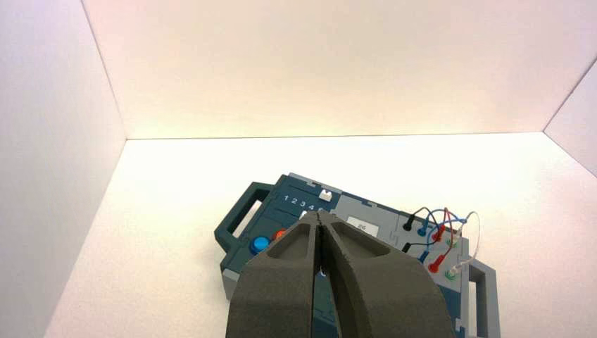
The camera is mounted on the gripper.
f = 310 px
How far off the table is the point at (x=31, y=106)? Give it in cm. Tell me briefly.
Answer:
Its height is 22.7 cm.
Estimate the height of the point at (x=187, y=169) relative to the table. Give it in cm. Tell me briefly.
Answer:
Its height is 0.0 cm.
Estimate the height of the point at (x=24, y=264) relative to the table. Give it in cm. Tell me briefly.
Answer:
Its height is 9.5 cm.
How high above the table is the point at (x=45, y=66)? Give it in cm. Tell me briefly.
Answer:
Its height is 25.1 cm.
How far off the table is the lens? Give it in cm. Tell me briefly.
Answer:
The camera is at 46.3 cm.
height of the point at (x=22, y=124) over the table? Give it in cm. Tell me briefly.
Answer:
It's 22.0 cm up.
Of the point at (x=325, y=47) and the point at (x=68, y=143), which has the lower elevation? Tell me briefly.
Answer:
It's the point at (x=68, y=143).
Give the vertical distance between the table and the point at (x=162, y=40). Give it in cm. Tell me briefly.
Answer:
Its height is 22.6 cm.
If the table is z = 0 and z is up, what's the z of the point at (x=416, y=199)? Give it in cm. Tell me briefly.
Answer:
Its height is 0.0 cm.
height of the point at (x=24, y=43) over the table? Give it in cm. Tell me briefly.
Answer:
It's 28.9 cm up.
